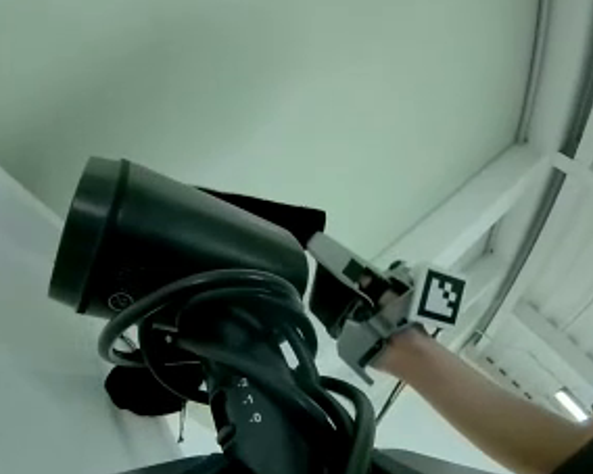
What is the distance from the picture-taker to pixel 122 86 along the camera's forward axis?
0.452 metres

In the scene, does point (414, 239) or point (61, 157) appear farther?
point (414, 239)

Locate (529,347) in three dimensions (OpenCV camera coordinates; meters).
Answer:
(2.210, 0.950, 2.464)

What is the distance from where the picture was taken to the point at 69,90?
0.405 metres

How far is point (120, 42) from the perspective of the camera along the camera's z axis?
41.6cm

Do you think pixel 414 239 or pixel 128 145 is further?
pixel 414 239

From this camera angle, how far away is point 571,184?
1.477m

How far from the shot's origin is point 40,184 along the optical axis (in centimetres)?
43.8

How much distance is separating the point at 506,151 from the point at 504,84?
411 mm

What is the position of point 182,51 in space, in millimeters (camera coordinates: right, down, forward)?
(-181, -312, 482)

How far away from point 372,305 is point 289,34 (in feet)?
1.744

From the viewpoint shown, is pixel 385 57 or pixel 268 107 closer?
pixel 268 107

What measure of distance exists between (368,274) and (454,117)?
97.2cm

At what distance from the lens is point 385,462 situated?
80 mm

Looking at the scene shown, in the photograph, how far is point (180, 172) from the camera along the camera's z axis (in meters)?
0.593

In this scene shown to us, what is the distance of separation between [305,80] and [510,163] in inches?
48.52

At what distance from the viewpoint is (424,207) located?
125.9 centimetres
